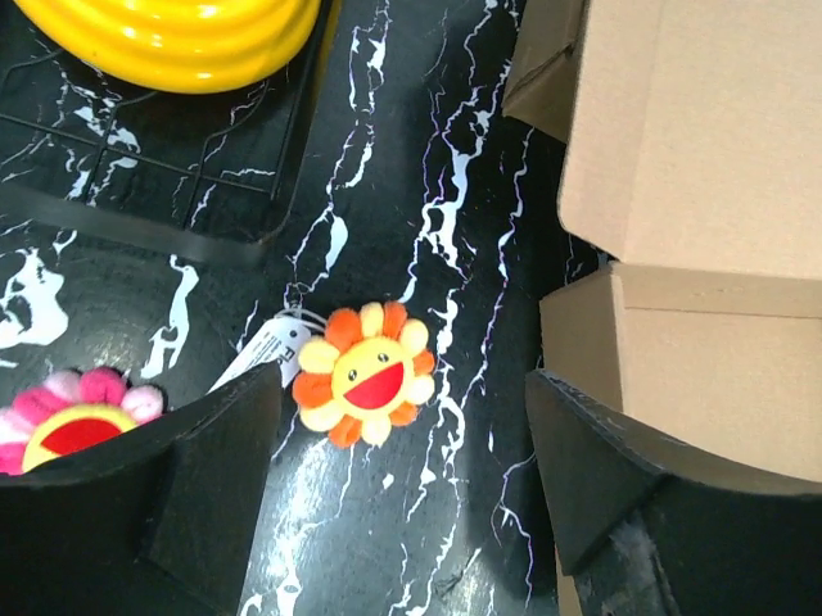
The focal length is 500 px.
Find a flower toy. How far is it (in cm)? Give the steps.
Pixel: (364, 381)
Edges: (315, 430), (416, 319)
Size in pixels = sqrt((416 - 315)**2 + (430 - 319)**2) = 150 px
Actual size ~ 6.9 cm
Depth = focal length * actual size / size in pixels = 500 * 6.9 / 150 = 23.0 cm
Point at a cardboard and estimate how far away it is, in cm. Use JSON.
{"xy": [541, 86], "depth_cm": 24.7}
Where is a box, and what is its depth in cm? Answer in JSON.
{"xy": [691, 179], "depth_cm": 22.0}
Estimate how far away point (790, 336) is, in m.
0.34
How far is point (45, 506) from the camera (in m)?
0.05
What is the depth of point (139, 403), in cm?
20.5
